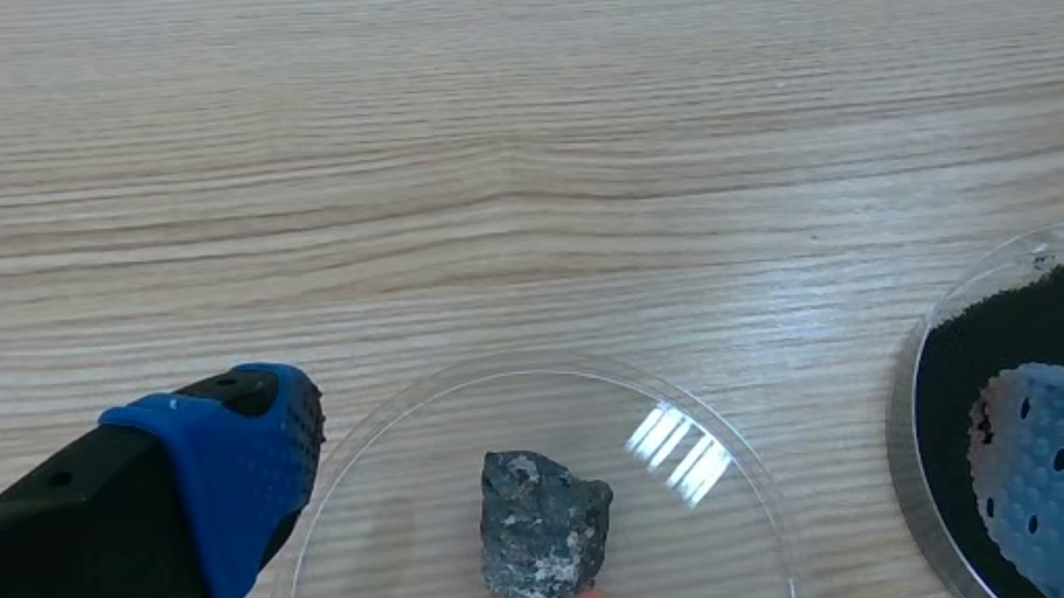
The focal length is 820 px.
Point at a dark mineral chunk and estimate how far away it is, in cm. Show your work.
Pixel: (547, 515)
Endpoints: (480, 529), (605, 534)
Apparent span = sqrt((605 - 480)^2 + (534 - 529)^2) = 125 px
Physical span: about 2.2 cm
Depth = focal length * physical span / apparent span = 820 * 2.2 / 125 = 14.4 cm
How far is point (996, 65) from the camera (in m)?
0.190
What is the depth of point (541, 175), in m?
0.178
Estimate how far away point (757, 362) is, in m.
0.165
